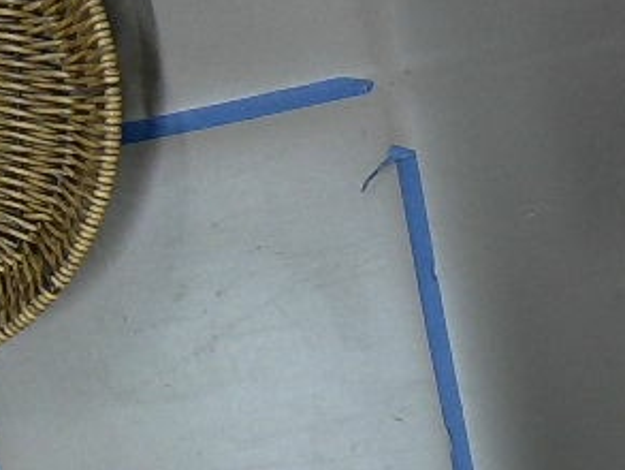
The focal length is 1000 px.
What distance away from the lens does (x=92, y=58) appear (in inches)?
17.76

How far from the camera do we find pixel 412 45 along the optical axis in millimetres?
459

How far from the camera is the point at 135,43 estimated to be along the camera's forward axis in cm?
47.7

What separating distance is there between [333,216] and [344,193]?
1.2cm

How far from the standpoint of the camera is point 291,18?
0.465 m

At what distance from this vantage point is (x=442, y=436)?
475mm

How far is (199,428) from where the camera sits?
19.36 inches

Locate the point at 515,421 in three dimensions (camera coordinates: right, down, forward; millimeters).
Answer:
(98, 90, 469)

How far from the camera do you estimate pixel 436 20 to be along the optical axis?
0.456m

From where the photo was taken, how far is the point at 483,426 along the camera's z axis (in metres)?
0.471

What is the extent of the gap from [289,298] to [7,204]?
13.9 centimetres

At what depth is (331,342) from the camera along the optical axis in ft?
1.569

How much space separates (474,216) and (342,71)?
9.0cm

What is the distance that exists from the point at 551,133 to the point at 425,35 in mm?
72

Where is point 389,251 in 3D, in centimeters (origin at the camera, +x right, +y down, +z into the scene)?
(3.6, 0.8, 47.0)

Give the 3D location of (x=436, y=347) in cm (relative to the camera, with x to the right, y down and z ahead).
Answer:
(5.9, 5.3, 47.1)

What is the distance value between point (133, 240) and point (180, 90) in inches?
2.92

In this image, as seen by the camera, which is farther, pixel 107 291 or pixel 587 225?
pixel 107 291

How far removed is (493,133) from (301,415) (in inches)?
6.42

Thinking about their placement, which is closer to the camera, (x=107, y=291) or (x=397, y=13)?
(x=397, y=13)
